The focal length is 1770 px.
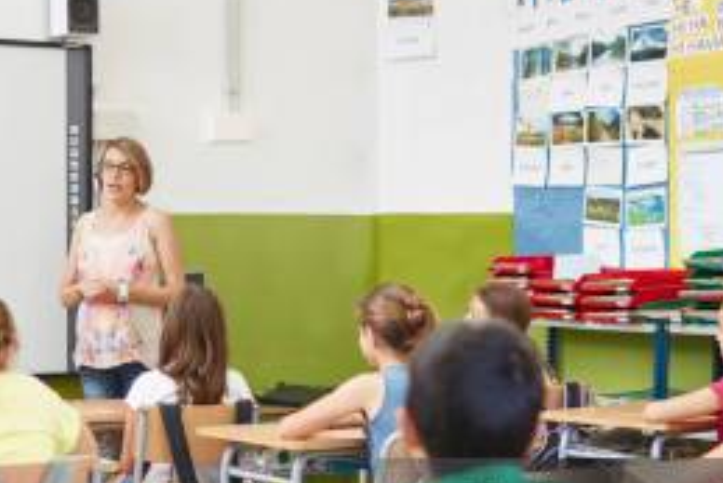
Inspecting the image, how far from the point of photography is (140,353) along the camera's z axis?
681 centimetres

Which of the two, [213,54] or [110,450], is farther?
[213,54]

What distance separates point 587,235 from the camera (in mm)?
7205

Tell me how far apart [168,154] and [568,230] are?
1.72m

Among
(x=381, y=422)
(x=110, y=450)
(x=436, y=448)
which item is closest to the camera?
(x=436, y=448)

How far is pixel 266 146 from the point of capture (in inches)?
309

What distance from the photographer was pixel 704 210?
266 inches

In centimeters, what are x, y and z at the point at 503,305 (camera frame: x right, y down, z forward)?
(44, 20, 557)

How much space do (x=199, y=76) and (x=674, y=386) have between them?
2430 millimetres

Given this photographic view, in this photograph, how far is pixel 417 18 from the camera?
7.90 m

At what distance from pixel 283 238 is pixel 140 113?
883mm

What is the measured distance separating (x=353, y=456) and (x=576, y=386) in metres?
1.37

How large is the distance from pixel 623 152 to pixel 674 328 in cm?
97

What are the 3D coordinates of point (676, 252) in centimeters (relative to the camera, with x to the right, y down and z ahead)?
(120, 5, 686)

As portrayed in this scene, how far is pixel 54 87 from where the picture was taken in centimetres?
719

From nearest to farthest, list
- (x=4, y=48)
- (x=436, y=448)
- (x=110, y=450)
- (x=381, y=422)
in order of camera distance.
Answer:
1. (x=436, y=448)
2. (x=381, y=422)
3. (x=110, y=450)
4. (x=4, y=48)

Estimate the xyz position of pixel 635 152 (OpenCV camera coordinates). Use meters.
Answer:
(1.06, -0.34, 7.01)

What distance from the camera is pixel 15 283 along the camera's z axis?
710cm

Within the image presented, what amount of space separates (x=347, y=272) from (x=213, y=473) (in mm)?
2999

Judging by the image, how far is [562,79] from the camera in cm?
731

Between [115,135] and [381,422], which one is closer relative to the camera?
[381,422]

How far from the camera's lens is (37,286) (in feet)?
23.5

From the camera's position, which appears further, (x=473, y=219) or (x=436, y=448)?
(x=473, y=219)
